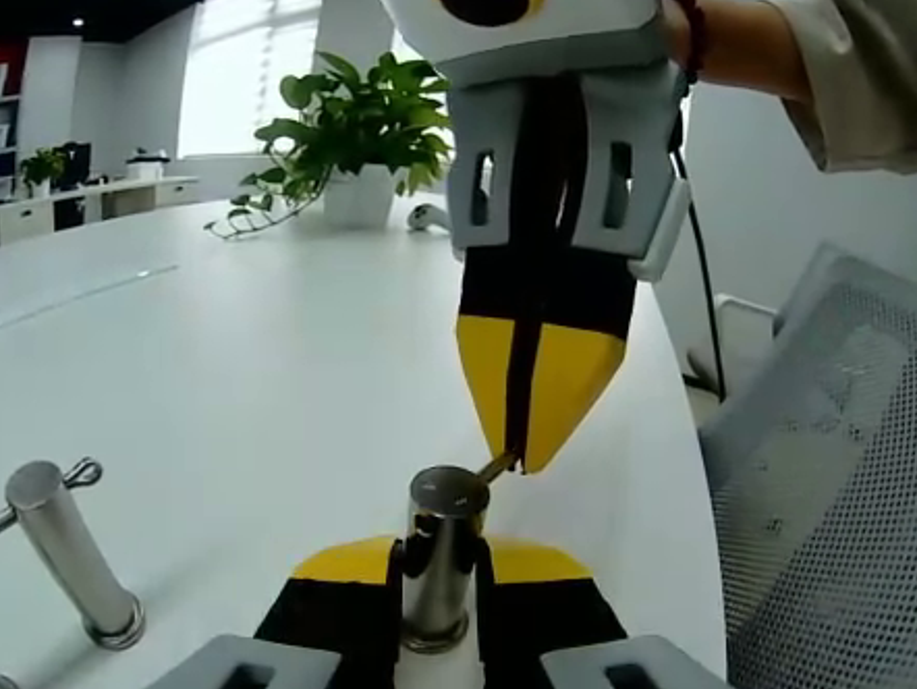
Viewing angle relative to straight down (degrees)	67
